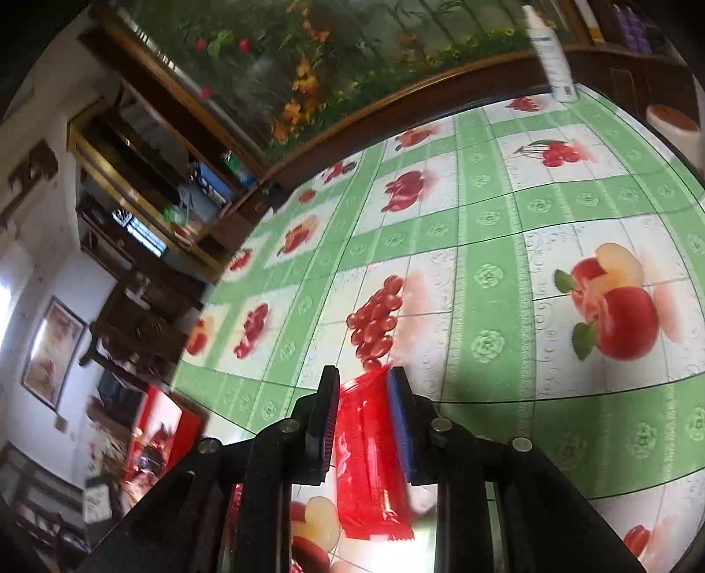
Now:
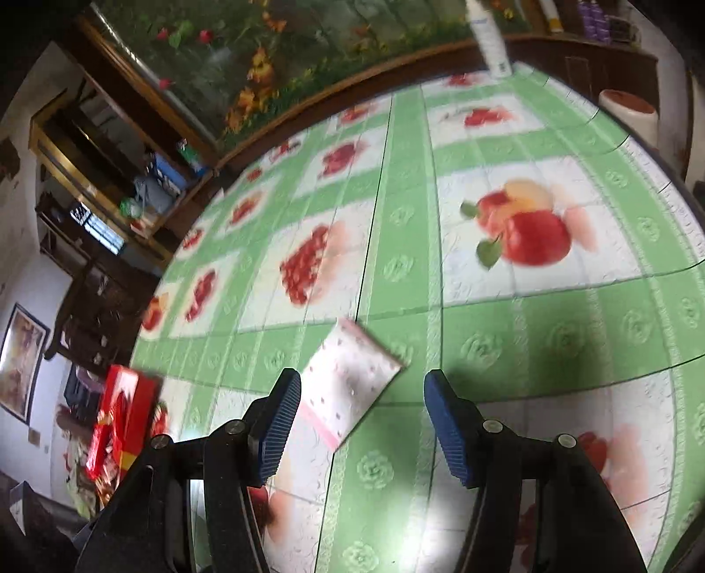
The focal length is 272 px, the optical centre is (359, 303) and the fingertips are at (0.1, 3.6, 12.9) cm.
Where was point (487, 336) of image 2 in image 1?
[576, 437]
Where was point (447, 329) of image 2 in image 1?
[537, 426]
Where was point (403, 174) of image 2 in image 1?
[484, 221]
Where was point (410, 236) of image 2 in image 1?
[499, 307]
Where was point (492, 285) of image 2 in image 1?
[585, 380]
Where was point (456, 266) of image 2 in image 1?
[550, 352]
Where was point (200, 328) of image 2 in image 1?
[252, 369]
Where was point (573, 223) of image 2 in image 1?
[661, 304]
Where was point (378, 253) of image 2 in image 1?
[463, 324]
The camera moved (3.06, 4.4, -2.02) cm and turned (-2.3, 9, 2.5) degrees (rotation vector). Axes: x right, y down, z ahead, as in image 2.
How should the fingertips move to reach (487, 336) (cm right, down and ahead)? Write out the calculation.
Same point in image 1: (576, 437)
Lens distortion: too large to triangulate
Depth by eye ≈ 13.7 cm
Right of the camera ≈ 7.0 cm
Down from the camera ≈ 1.8 cm
From the fingertips = (right, down, depth) - fingertips = (7.0, 1.8, 13.7) - (0.1, 3.6, 12.9) = (6.9, -1.8, 0.8) cm
Would the fingertips close on that exact spot? no
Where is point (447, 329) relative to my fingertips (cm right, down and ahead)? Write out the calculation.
Same point in image 1: (537, 426)
Lens distortion: too large to triangulate
Depth by eye ≈ 15.2 cm
Right of the camera ≈ 5.1 cm
Down from the camera ≈ 1.5 cm
From the fingertips = (right, down, depth) - fingertips = (5.1, 1.5, 15.2) - (0.1, 3.6, 12.9) = (5.0, -2.1, 2.3) cm
Would the fingertips close on that exact spot? no
